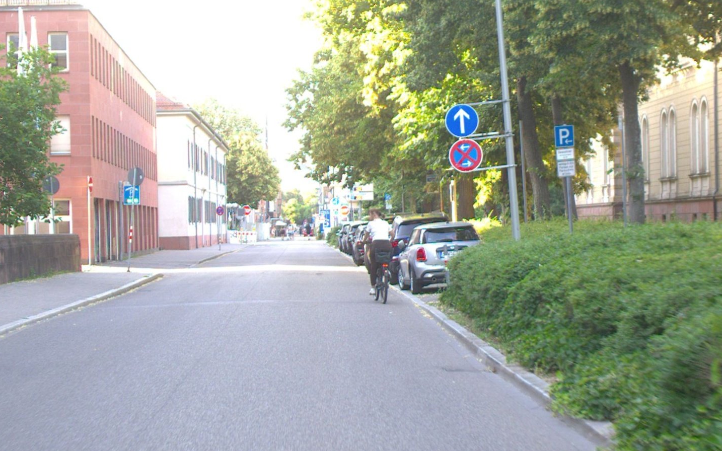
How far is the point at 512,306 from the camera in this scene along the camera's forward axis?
22.1 m

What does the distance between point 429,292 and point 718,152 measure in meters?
45.8

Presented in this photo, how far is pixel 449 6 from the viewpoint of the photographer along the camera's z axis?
39.7m

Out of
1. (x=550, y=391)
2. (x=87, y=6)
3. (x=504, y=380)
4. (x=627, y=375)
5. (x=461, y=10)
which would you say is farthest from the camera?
(x=87, y=6)

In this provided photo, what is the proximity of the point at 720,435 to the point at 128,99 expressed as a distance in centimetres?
6334

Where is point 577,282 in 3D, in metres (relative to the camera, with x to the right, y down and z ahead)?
(2.34, 0.61, 18.73)

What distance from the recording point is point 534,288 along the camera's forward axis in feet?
66.1

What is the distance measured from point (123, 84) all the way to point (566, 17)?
4046 centimetres

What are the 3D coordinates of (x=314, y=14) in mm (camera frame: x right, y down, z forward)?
(-1376, -6152, 50786)

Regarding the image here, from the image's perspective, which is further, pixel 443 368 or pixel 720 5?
pixel 720 5

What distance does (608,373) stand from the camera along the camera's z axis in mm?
13830

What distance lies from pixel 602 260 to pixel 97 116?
4503 cm

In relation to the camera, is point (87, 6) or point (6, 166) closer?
point (6, 166)

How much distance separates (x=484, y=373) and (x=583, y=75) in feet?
61.5

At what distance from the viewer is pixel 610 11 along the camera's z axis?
31362mm

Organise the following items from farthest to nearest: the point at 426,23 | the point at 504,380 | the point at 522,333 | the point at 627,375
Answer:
1. the point at 426,23
2. the point at 522,333
3. the point at 504,380
4. the point at 627,375

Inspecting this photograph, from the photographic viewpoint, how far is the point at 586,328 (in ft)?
55.4

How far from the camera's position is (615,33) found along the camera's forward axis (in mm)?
30875

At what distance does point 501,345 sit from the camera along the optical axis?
2068 cm

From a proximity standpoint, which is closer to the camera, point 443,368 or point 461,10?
point 443,368

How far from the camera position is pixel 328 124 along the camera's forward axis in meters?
67.8

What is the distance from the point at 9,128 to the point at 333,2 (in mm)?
12110

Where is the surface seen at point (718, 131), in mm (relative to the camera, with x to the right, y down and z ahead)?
(16069, -4227, 78198)
